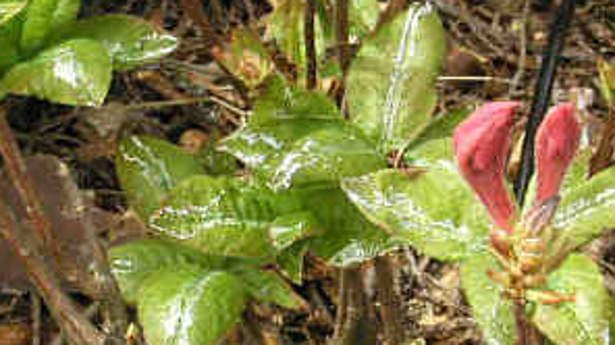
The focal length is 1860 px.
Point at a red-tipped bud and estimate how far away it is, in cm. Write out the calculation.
Location: (487, 158)
Endpoints: (483, 104), (499, 229)
Apparent size = √((499 − 483)² + (229 − 104)²) = 126 px
True size ≈ 3.9 cm
Distance from the camera = focal length × true size ÷ apparent size = 1860 × 3.9 ÷ 126 = 57.6 cm
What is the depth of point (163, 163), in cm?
79.4
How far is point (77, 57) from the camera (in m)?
0.712
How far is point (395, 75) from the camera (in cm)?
72.1
